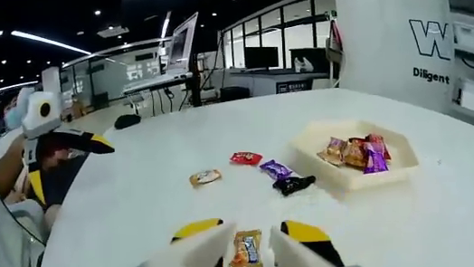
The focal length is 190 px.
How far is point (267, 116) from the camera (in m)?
0.523
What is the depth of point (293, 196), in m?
0.212
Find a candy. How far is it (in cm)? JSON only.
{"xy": [247, 260], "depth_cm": 12.9}
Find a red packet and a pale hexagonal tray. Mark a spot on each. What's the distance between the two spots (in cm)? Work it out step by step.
Red packet: at (244, 157), depth: about 28.8 cm
Pale hexagonal tray: at (333, 178), depth: about 21.2 cm
Difference in the image plane: about 11.1 cm
Depth difference = 28.8 - 21.2 = 7.6 cm
Straight-line distance = sqrt(difference in the image plane^2 + depth difference^2) = sqrt(11.1^2 + 7.6^2) = 13.5 cm
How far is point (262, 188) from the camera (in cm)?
23.0
